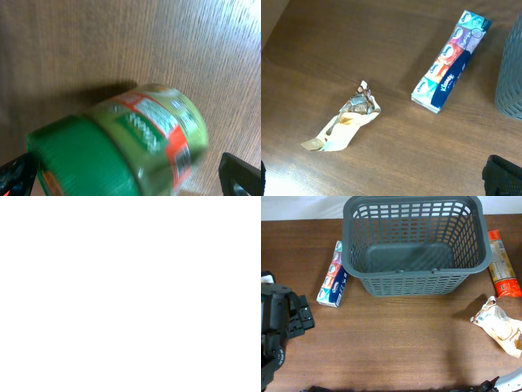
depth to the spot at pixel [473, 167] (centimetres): 45.2
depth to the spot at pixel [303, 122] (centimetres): 52.4
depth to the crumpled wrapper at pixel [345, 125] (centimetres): 45.0
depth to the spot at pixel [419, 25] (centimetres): 58.3
